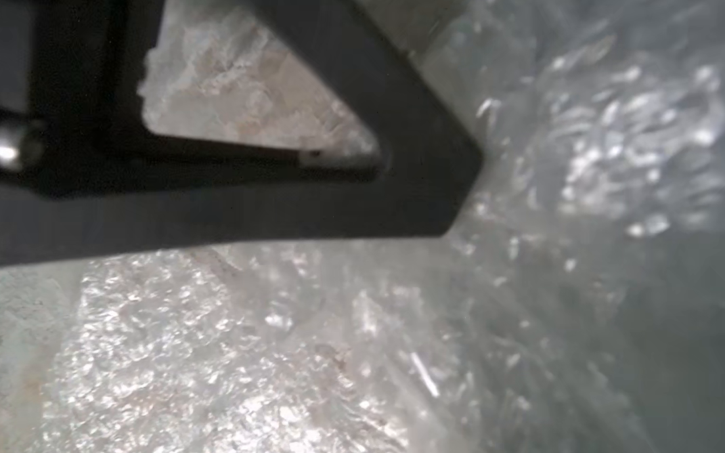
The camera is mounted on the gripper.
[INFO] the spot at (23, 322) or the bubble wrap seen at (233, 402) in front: The bubble wrap seen at (233, 402)
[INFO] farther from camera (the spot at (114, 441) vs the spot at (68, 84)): The spot at (114, 441)
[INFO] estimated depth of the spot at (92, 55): 6.3 cm
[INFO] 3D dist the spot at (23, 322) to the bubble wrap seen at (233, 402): 11.0 cm
